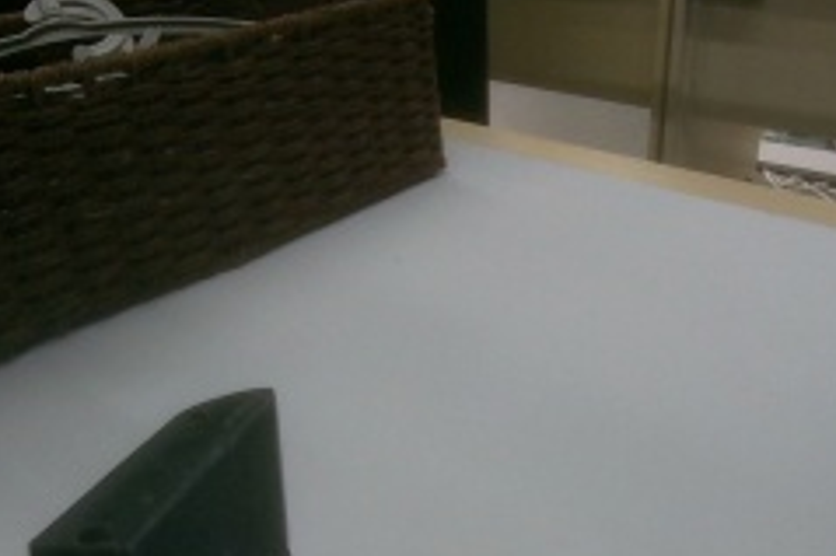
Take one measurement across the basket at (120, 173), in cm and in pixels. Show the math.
True size ≈ 11.5 cm
Opposite edges: (54, 64), (150, 297)
Apparent size = √((150 - 54)² + (297 - 64)²) = 252 px
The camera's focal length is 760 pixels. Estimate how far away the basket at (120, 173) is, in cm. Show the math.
Distance from the camera = focal length × true size / apparent size = 760 × 11.5 / 252 = 34.7 cm
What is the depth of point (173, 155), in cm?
38.4
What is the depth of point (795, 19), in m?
1.422
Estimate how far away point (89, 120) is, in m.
0.349
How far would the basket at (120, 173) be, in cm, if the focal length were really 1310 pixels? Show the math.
Distance from the camera = focal length × true size / apparent size = 1310 × 11.5 / 252 = 59.8 cm
